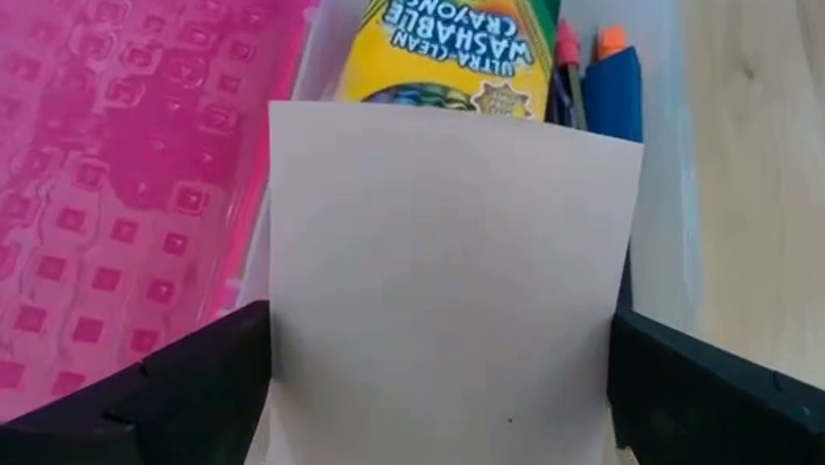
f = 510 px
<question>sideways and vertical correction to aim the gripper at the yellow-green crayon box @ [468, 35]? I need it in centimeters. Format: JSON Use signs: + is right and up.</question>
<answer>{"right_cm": 2, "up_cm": 6}</answer>
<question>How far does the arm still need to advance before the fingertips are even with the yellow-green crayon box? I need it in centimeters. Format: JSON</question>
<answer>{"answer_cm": 10}</answer>
